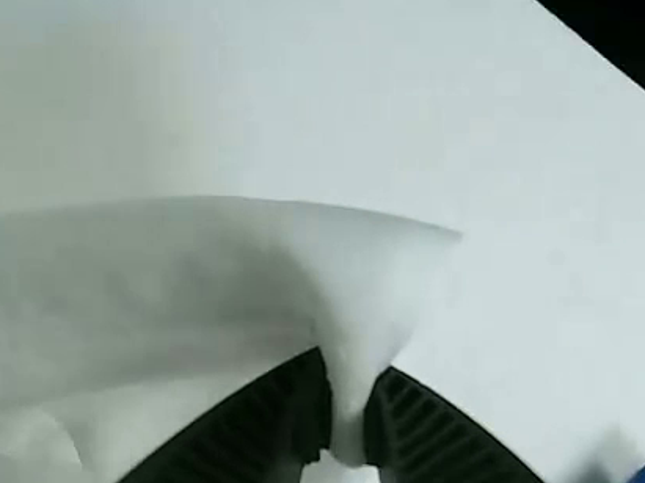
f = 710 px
If you stretched a string from the spot at pixel (402, 152) straight to the spot at pixel (157, 57), how long would it be?
=> about 12.2 cm
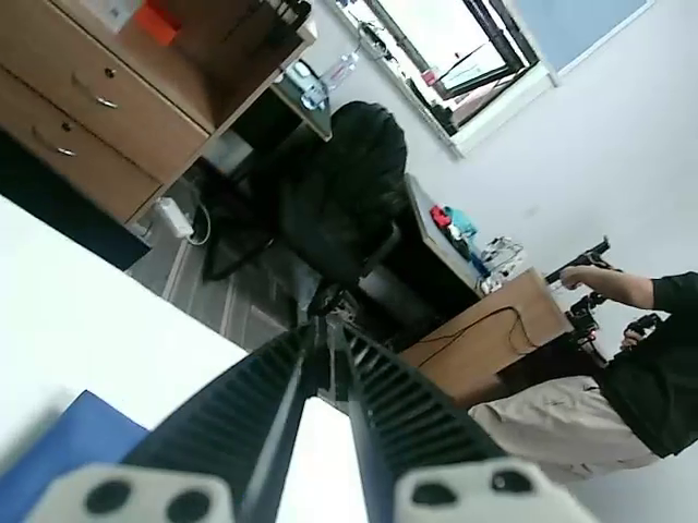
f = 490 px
If you stretched a string from the spot at pixel (255, 341) straight to the spot at pixel (320, 264), how long would it be?
=> about 38.7 cm
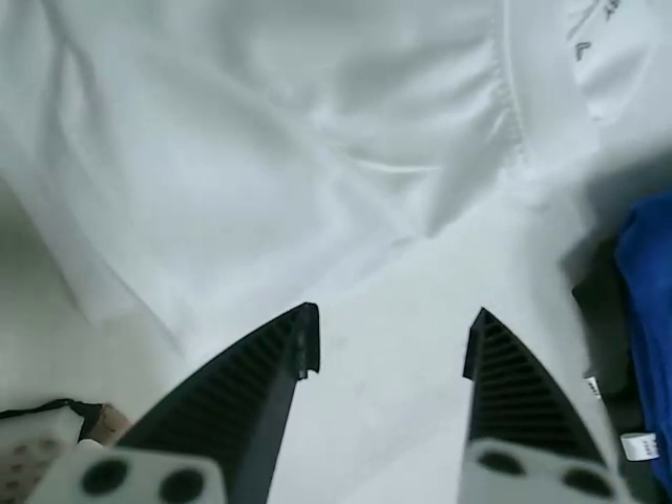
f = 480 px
If you stretched a string from the spot at pixel (317, 214) straight to the spot at pixel (570, 138), how long would it be?
=> about 10.1 cm
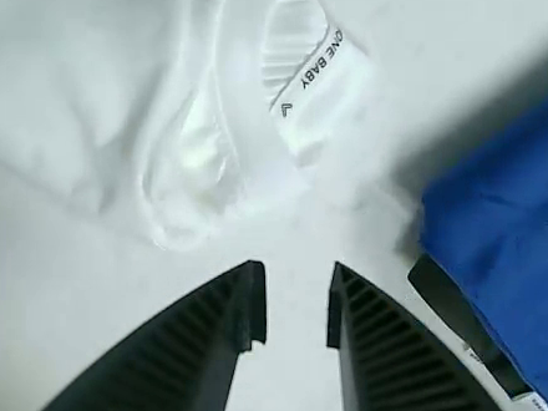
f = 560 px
If you stretched a string from the spot at pixel (485, 196) straight to the spot at pixel (41, 353), how long would it be?
=> about 18.9 cm
